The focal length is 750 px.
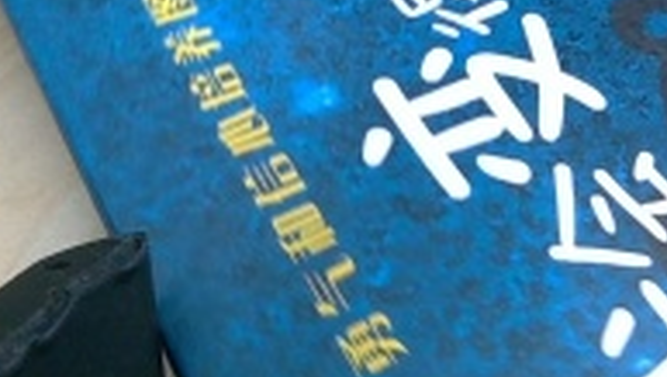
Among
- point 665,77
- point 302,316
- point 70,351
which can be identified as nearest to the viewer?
point 70,351

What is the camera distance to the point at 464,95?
0.387 feet

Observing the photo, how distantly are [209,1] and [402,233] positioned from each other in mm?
54

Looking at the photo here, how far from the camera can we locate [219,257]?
100 mm

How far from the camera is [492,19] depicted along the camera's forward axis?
0.430 feet

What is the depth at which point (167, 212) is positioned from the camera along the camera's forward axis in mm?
103

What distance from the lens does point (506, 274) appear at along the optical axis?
9.8 centimetres

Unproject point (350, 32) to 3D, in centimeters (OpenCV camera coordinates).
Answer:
(0.3, -2.6, 12.6)

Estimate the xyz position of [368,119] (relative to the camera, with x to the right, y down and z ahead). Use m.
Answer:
(0.006, -0.010, 0.113)

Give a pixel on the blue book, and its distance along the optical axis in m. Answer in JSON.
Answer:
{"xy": [540, 191], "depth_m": 0.106}

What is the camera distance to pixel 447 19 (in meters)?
0.130

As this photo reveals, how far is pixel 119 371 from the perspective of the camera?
0.257 feet

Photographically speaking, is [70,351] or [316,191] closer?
[70,351]

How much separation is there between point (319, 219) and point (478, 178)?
0.078 ft

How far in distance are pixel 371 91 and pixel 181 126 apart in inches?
1.12

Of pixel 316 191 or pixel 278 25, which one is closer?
pixel 316 191

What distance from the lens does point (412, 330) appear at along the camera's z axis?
0.094 m
